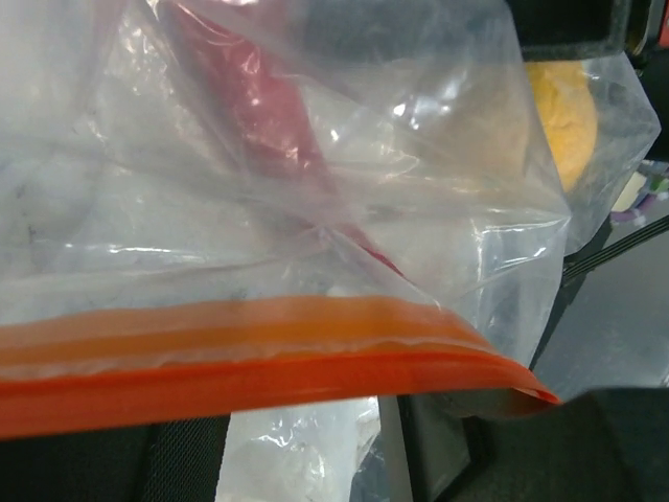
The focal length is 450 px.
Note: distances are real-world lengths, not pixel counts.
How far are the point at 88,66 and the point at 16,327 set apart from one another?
6.5 cm

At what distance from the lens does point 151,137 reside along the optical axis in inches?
4.64

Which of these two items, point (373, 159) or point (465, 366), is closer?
point (465, 366)

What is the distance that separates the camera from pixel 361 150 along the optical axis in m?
0.149

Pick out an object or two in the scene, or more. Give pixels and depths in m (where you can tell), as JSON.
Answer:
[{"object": "orange zip", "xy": [195, 366]}, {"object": "zip-top bag", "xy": [384, 157], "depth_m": 0.153}]

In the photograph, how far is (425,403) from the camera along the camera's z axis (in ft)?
0.249

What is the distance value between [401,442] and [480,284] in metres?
0.113

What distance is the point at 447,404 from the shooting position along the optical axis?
68mm

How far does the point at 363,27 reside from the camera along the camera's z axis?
0.397 feet

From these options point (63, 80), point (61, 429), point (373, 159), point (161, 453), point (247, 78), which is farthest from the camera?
point (373, 159)

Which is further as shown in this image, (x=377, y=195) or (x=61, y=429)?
(x=377, y=195)

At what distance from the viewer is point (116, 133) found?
11.3 cm

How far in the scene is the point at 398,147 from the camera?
154 mm

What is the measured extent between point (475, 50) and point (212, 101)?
0.230 ft

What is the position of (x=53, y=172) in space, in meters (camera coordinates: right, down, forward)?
(-0.068, -0.019, 0.108)

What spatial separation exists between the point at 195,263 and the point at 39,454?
0.293ft

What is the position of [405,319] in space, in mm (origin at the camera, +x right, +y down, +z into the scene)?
(18, 17, 115)

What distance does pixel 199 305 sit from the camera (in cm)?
13.2
